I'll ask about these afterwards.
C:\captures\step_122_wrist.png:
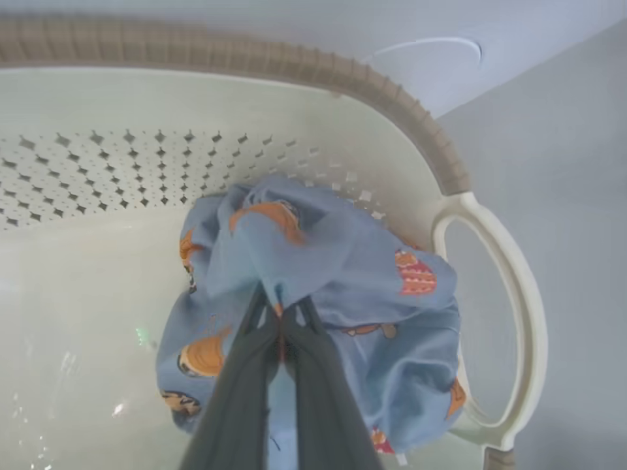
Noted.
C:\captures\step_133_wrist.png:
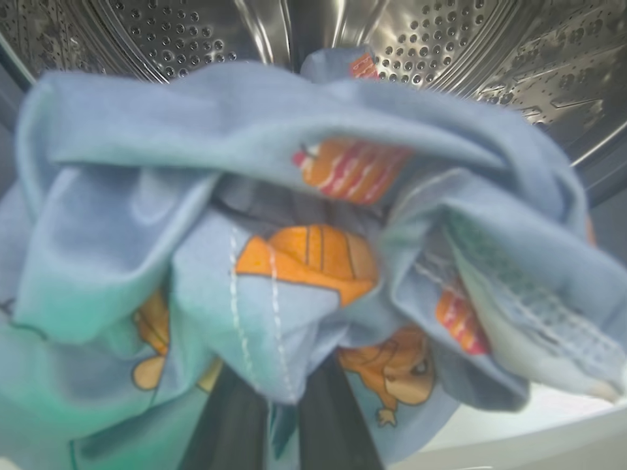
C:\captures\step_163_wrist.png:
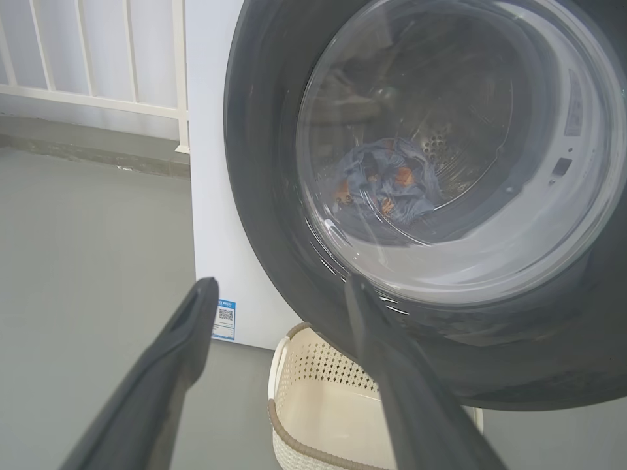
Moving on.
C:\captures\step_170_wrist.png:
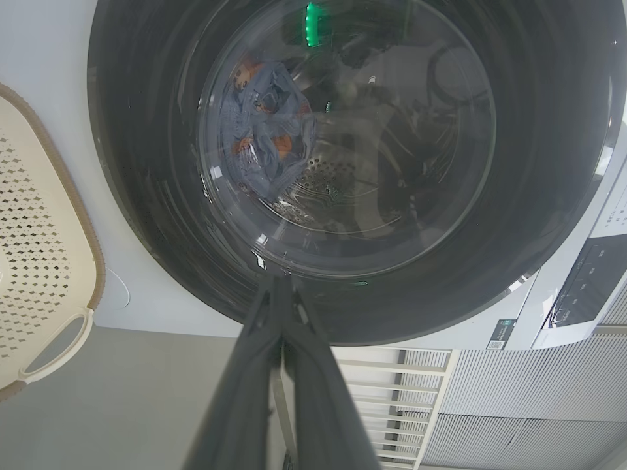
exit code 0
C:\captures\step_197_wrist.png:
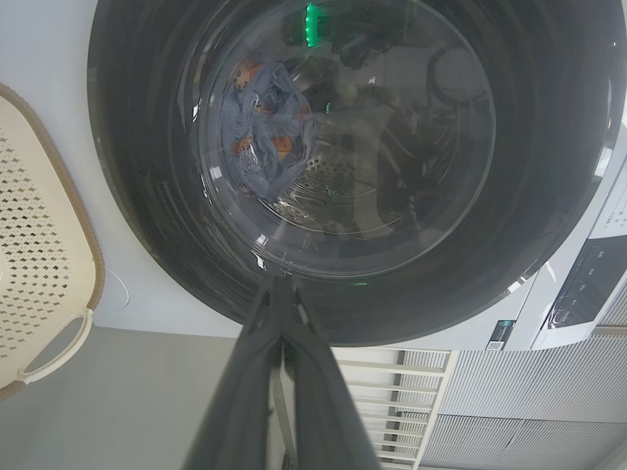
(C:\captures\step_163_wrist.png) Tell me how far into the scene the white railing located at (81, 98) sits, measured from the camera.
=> about 42.4 in
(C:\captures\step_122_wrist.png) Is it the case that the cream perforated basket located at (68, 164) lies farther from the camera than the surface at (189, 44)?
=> yep
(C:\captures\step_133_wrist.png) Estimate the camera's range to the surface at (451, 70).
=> about 14.3 in
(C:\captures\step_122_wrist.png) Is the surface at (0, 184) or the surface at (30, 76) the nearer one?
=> the surface at (30, 76)
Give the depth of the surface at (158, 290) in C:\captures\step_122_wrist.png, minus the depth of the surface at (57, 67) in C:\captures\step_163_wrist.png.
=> -31.9 in
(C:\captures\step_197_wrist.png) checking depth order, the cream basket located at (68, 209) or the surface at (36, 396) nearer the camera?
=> the cream basket located at (68, 209)
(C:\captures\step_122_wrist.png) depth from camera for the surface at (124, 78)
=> about 3.5 in
